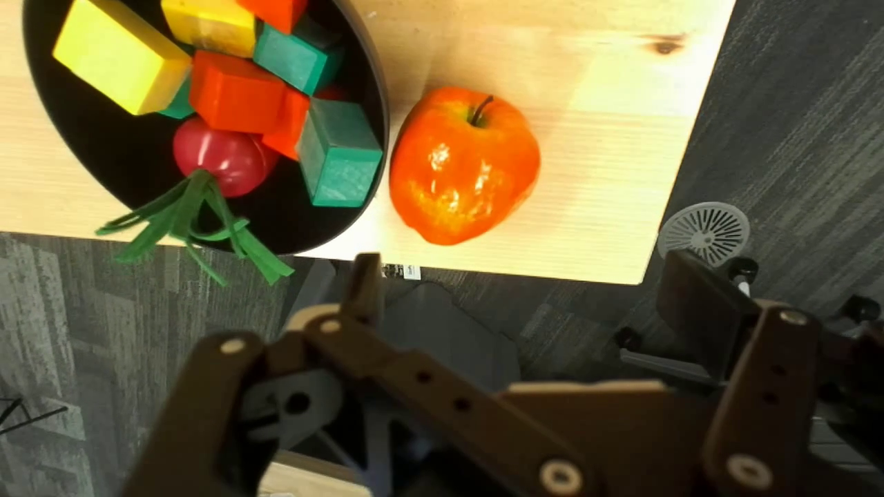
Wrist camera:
| the teal block near <339, 158> camera distance | 10 inches. |
| the apple toy near <462, 172> est. width | 3 inches. |
| the toy radish near <221, 155>/the chunky yellow block near <117, 54> farther from lens | The toy radish. |
| the apple toy near <462, 172> depth value | 11 inches. |
